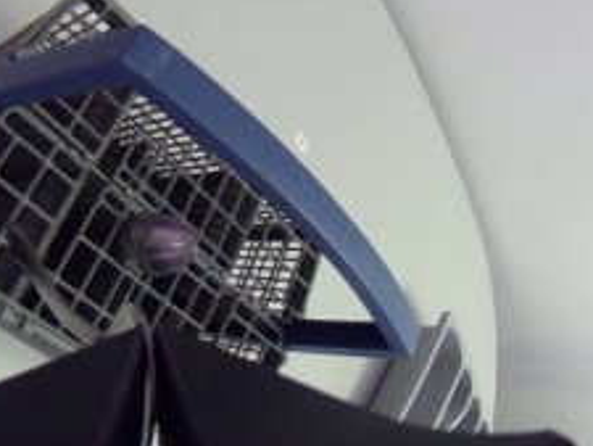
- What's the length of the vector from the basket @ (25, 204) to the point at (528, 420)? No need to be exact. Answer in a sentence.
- My estimate is 1330mm.
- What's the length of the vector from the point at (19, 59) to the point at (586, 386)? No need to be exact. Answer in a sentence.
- My estimate is 1197mm.
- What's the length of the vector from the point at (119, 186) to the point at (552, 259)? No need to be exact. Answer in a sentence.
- My estimate is 823mm.
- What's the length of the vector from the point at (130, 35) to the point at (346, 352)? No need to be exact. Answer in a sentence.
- My estimate is 211mm.
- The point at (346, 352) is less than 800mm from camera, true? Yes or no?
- Yes.
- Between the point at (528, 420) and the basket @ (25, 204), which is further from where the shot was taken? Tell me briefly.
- Looks like the point at (528, 420).
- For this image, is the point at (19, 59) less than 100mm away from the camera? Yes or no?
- No.
